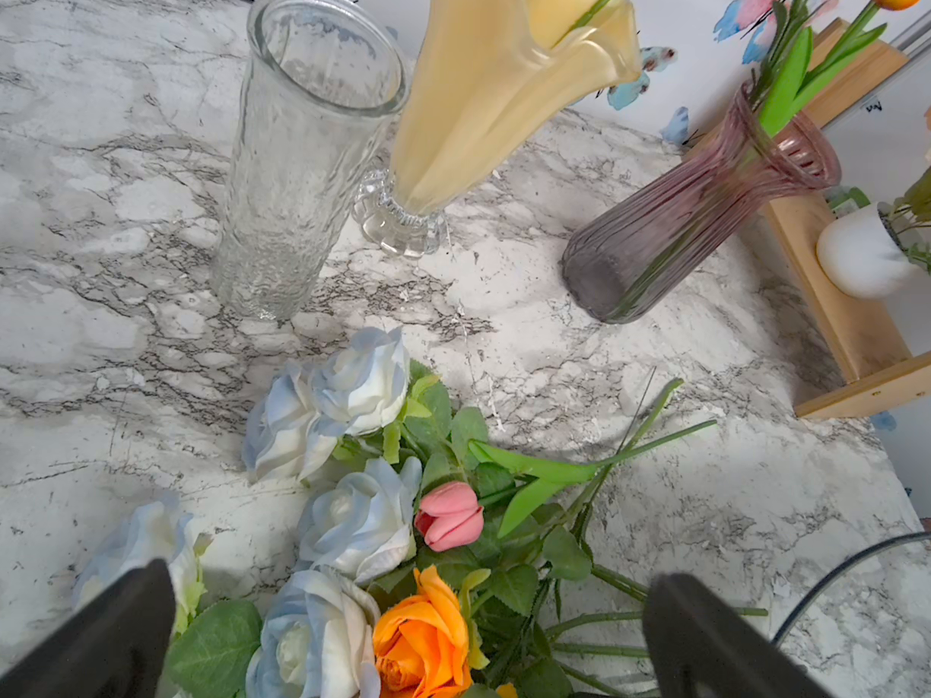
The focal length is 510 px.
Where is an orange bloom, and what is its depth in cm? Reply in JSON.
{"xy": [423, 640], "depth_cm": 24.4}
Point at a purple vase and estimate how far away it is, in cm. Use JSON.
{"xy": [625, 260], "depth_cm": 45.2}
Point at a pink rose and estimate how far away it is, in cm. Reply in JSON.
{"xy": [448, 519], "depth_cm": 29.0}
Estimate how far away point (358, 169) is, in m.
0.259
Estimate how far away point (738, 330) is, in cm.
60.6
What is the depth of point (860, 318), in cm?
57.3
